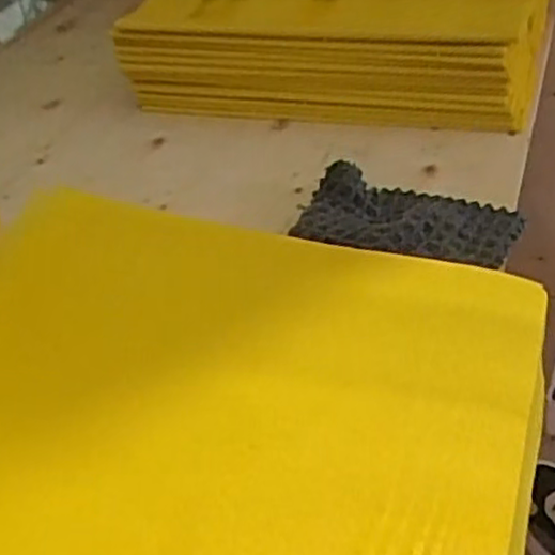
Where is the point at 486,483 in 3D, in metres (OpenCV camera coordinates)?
(0.088, 0.088, 0.325)

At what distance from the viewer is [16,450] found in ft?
1.234

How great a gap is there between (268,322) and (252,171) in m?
0.292

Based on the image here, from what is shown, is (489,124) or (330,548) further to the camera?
(489,124)

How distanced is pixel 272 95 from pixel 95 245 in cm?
32.6

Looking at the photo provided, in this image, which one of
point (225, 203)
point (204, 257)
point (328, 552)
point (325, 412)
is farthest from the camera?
point (225, 203)

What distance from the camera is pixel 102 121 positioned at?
809 millimetres

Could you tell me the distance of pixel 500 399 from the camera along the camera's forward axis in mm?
358

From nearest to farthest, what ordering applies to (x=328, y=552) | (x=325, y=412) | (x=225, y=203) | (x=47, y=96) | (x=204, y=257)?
(x=328, y=552), (x=325, y=412), (x=204, y=257), (x=225, y=203), (x=47, y=96)

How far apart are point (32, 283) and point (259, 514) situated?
0.720ft

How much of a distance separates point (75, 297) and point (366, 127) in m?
0.354

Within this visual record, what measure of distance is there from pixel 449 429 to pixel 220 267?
0.161 meters

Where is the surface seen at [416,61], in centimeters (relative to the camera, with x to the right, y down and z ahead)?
(12.0, -18.7, 67.1)

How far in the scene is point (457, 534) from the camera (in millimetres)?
306

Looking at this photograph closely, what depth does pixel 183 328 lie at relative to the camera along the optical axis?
416 millimetres

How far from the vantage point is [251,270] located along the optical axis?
43.6cm

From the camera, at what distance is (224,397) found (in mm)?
375

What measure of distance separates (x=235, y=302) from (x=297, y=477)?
116 mm

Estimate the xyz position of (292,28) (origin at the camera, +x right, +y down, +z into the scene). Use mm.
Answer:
(14, -225, 709)

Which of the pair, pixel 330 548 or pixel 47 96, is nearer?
pixel 330 548

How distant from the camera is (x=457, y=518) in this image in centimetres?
31.3

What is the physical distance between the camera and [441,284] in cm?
41.6

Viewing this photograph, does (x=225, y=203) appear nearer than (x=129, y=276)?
No
